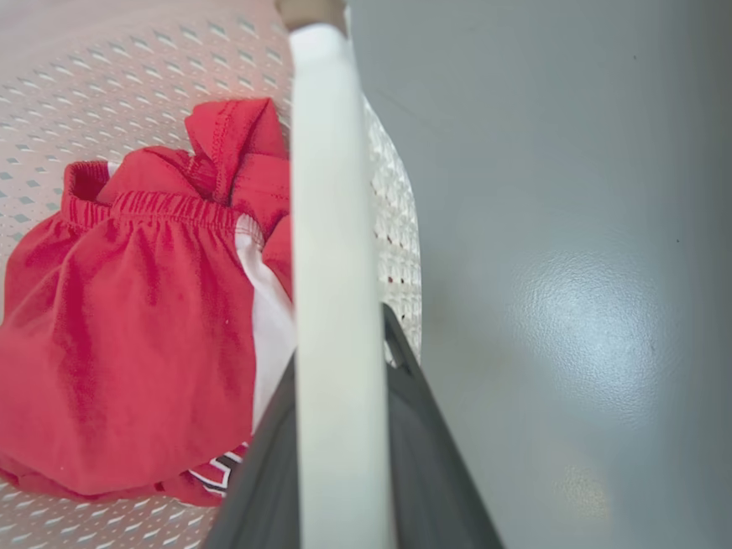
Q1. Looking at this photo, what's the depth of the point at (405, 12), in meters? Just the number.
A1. 0.197

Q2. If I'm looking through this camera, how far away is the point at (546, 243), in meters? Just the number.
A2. 0.175

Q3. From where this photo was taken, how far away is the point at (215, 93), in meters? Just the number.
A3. 0.154

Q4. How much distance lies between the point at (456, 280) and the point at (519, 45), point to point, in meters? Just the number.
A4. 0.105

